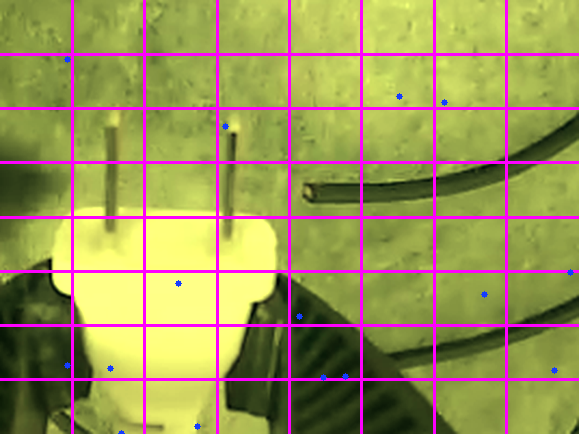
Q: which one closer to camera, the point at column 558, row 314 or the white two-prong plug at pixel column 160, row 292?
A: the white two-prong plug at pixel column 160, row 292
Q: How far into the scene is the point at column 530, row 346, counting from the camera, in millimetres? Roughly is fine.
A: roughly 271mm
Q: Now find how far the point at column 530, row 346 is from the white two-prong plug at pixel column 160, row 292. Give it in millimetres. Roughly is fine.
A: roughly 174mm
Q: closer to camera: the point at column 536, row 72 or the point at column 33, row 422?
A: the point at column 33, row 422
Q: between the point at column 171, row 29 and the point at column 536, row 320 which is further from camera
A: the point at column 536, row 320
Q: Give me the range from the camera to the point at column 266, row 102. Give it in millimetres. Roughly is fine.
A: roughly 220mm
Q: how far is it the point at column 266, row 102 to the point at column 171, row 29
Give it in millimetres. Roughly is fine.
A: roughly 28mm
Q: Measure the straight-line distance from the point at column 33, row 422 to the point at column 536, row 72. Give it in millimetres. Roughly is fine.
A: roughly 167mm
